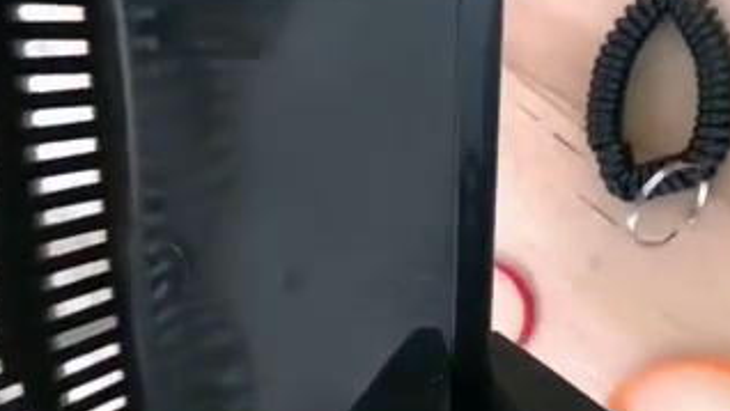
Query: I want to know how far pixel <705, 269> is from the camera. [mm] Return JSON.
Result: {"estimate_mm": 190}
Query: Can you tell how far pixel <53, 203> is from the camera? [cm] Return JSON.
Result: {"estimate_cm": 16.9}
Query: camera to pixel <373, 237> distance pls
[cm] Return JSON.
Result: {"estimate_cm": 15.3}
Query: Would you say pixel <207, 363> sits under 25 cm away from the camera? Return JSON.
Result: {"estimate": true}
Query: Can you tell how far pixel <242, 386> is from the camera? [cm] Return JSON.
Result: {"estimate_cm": 17.4}
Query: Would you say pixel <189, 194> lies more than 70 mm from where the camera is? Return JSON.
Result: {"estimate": true}
